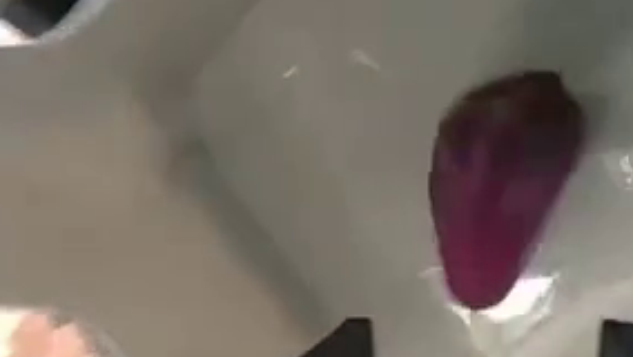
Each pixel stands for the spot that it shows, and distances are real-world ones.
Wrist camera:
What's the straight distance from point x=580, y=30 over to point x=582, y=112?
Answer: roughly 1.6 centimetres
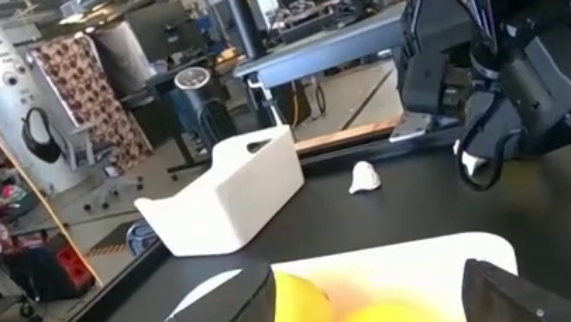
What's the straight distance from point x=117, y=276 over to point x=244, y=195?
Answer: roughly 18.2 centimetres
